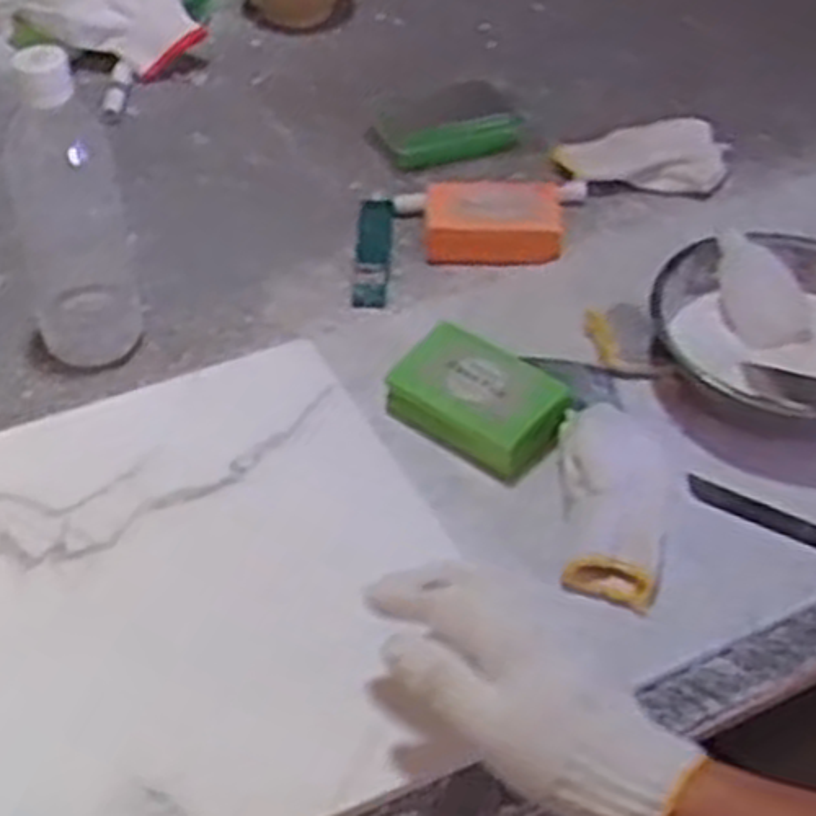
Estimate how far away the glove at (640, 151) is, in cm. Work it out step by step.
Opposite edges: (551, 152), (725, 160)
Actual span ≈ 13.2 cm
Span in the image = √((725 − 551)² + (160 − 152)²) = 174 px
Focal length ≈ 1270 px
Distance from the camera = focal length × actual span ÷ span in the image = 1270 × 13.2 ÷ 174 = 96.3 cm
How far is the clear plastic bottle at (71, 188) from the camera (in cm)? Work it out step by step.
Opposite edges: (35, 44), (97, 370)
Actual span ≈ 20.3 cm
Span in the image = √((97 − 35)² + (370 − 44)²) = 332 px
Distance from the camera = focal length × actual span ÷ span in the image = 1270 × 20.3 ÷ 332 = 77.7 cm
